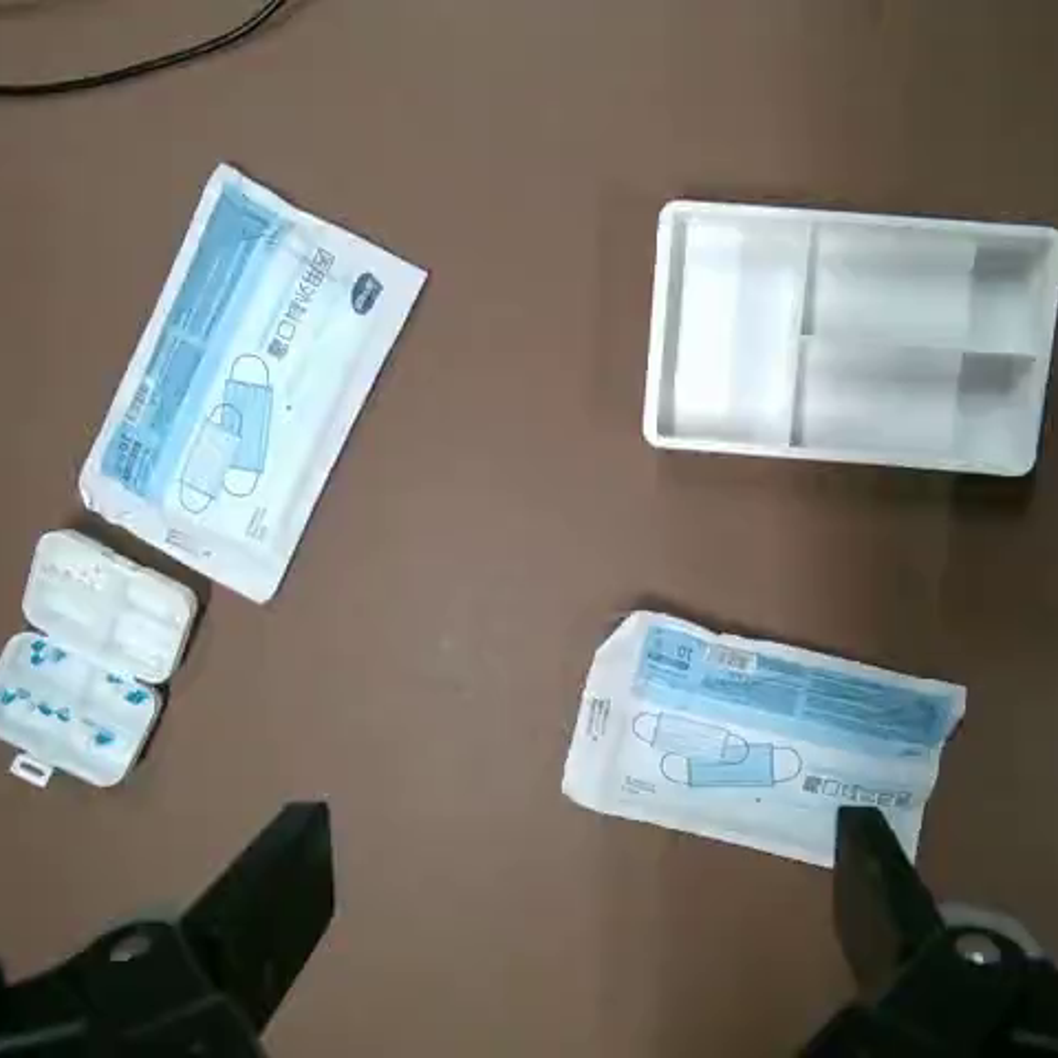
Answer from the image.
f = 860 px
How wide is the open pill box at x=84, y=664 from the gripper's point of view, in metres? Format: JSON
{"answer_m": 0.113}
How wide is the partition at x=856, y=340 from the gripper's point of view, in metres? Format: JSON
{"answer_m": 0.148}
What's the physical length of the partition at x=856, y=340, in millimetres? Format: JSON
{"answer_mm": 239}
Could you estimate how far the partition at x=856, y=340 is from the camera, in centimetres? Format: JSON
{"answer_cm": 53.3}
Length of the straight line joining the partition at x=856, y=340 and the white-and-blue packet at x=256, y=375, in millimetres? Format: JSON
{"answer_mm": 384}
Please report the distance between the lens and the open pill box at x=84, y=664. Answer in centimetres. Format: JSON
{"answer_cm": 58.7}
